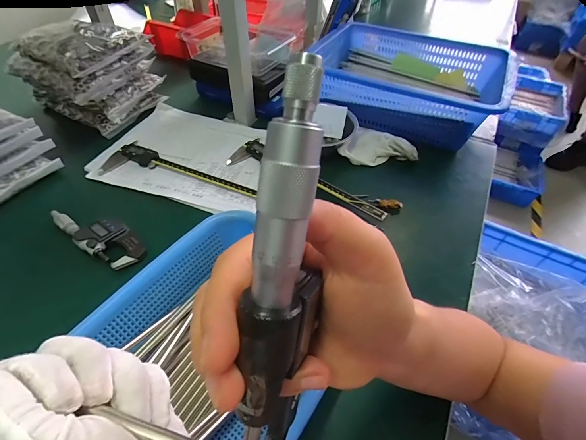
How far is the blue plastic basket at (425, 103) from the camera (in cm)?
62.0
